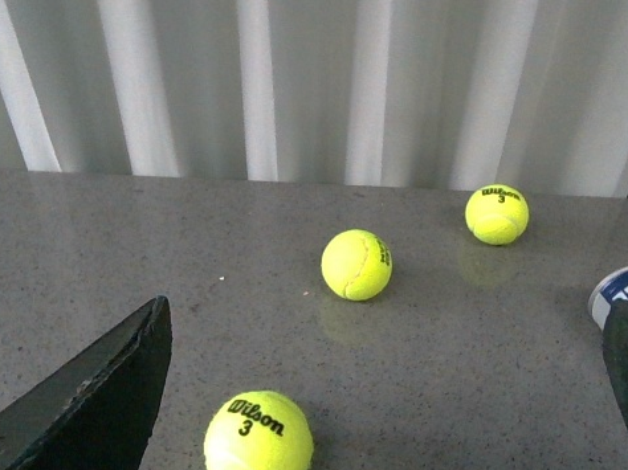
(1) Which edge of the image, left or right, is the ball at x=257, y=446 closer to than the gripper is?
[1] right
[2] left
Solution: 2
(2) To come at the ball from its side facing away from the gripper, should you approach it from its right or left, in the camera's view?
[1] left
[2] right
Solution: 1
